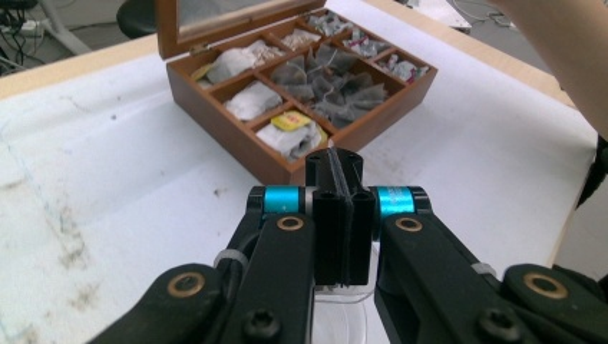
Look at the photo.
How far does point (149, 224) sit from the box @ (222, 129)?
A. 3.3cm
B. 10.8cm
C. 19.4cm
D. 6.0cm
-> B
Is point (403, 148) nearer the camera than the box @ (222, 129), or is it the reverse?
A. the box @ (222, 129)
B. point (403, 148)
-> A
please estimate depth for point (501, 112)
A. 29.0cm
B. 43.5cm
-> B
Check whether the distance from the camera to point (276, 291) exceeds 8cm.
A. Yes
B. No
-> B
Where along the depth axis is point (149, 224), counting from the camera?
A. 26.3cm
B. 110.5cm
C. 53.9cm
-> A
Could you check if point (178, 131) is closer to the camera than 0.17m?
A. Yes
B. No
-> B
